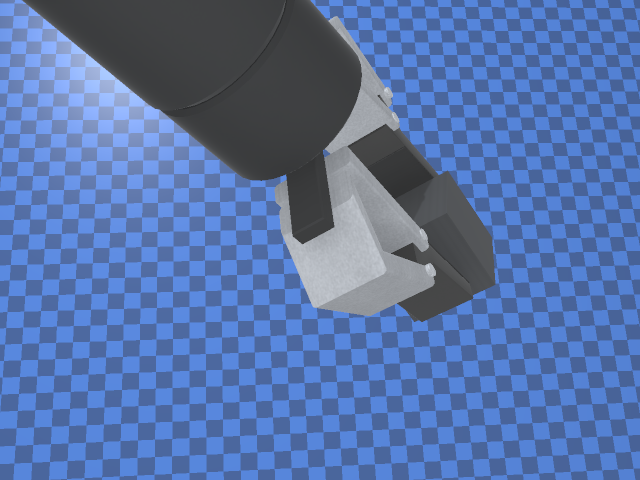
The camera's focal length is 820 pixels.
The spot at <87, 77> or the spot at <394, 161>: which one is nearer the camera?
spot at <394, 161>
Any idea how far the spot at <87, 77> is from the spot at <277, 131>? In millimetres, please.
363
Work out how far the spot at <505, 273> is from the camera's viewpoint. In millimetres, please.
542
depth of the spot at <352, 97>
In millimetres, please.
249
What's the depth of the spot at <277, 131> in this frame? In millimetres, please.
239
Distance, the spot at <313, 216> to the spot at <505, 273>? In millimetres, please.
330
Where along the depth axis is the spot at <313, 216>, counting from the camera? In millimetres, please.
238
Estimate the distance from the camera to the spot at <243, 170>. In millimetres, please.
257
